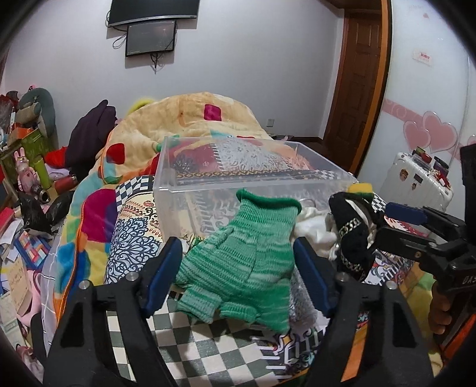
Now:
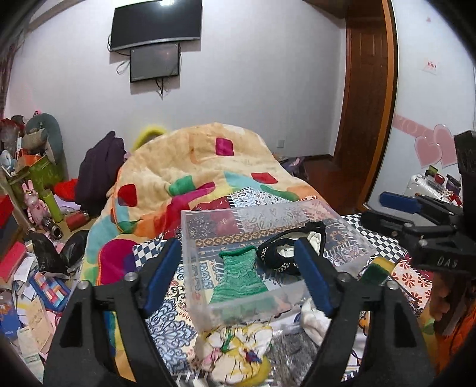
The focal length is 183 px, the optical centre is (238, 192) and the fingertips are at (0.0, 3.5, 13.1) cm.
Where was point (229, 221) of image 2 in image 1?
[211, 163]
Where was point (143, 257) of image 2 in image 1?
[124, 193]
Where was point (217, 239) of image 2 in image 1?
[197, 174]
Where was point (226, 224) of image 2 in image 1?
[207, 165]
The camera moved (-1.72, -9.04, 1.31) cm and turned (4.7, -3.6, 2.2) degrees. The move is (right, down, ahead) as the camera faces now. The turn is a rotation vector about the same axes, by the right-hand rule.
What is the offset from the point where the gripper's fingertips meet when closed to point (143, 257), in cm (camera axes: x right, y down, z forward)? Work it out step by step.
Match in image 1: (124, 193)
Lens distortion: too large to triangulate
Estimated depth: about 30.2 cm
Right of the camera: about -18.2 cm
Down from the camera: about 12.5 cm
From the fingertips = (right, down, depth) - fingertips = (-18.2, 12.5, 30.2) - (0.0, 3.5, 13.1) = (-18.2, 9.0, 17.1) cm
Between the fingers? no
